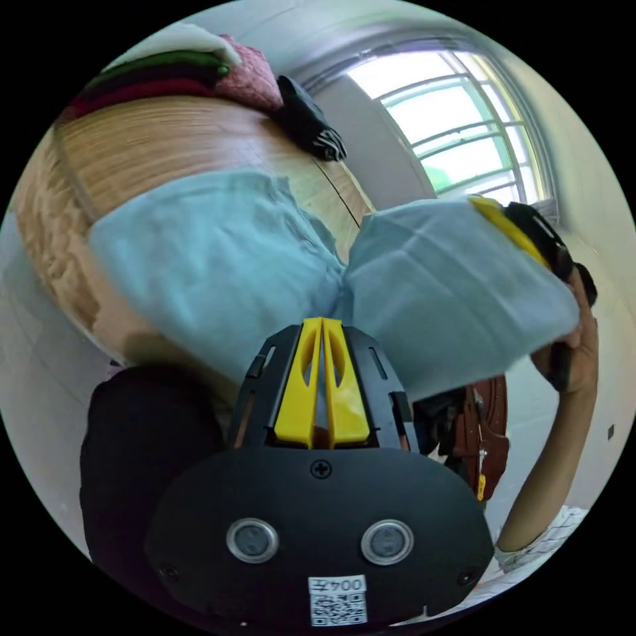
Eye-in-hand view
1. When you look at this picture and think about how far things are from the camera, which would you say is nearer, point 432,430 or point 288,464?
Point 288,464.
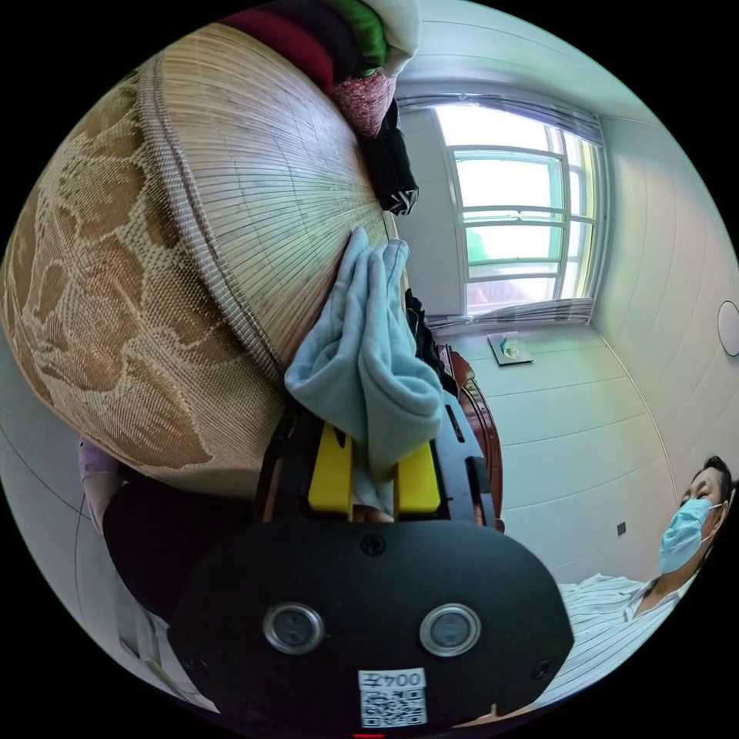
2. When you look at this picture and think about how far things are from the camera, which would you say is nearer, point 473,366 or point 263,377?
Point 263,377.
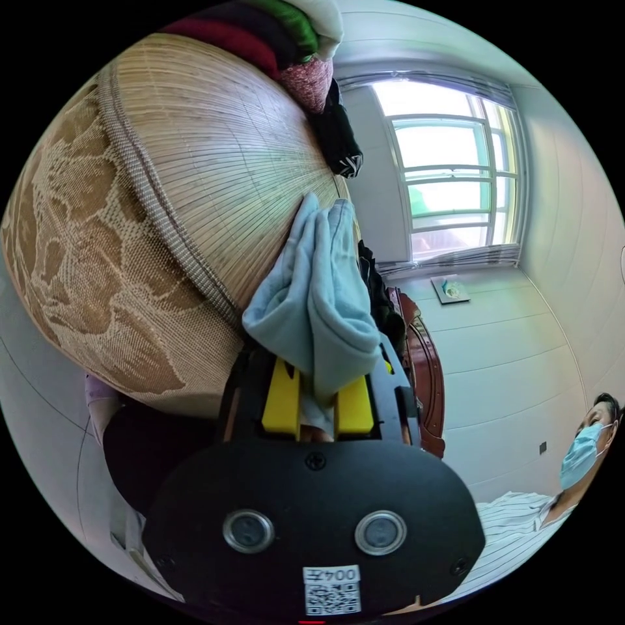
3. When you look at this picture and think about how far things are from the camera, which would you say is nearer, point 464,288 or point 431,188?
Point 431,188.
